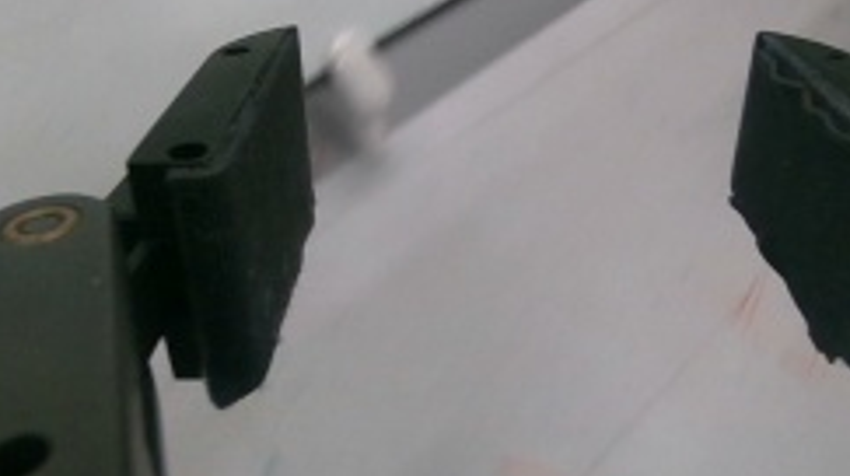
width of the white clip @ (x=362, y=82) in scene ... 1.6 cm
